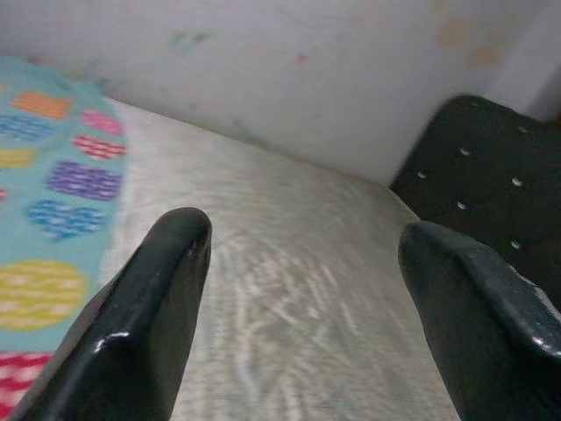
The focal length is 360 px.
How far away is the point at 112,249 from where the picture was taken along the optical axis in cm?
62.0

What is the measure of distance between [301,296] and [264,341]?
164 mm

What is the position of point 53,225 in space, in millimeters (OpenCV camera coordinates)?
(-393, 27, 606)

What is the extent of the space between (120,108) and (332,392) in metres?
1.021

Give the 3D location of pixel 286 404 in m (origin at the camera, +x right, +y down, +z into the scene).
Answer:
(0.003, 0.281, 0.514)

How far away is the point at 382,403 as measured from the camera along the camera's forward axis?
59.1 cm

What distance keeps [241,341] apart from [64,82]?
3.184 feet

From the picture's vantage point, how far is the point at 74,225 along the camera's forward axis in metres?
0.628

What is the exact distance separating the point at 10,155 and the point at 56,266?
1.050ft

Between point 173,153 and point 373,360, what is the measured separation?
753 millimetres

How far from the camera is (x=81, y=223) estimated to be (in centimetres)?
64.0

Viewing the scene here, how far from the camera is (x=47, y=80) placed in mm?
1024

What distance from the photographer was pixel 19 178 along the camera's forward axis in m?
0.663

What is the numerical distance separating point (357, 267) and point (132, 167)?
62.0 centimetres

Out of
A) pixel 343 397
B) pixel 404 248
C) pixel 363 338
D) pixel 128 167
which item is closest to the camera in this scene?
pixel 404 248

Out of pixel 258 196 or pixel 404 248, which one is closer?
pixel 404 248

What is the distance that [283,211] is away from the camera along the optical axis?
102.5 centimetres

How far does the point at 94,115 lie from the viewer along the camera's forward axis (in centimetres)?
99.1

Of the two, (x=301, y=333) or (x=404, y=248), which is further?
(x=301, y=333)

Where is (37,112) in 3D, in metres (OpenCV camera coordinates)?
(-0.603, -0.237, 0.869)

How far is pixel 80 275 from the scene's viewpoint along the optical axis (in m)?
0.545

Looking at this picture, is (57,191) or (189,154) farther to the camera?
(189,154)

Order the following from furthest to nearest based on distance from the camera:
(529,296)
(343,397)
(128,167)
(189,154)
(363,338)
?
1. (189,154)
2. (128,167)
3. (363,338)
4. (343,397)
5. (529,296)
